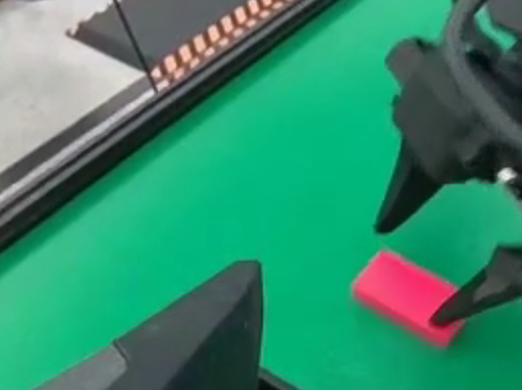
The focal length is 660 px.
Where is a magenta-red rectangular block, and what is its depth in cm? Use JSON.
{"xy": [401, 289], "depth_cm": 37.8}
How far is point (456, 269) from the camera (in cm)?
40.1
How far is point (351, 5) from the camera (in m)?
0.62
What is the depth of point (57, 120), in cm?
207.6
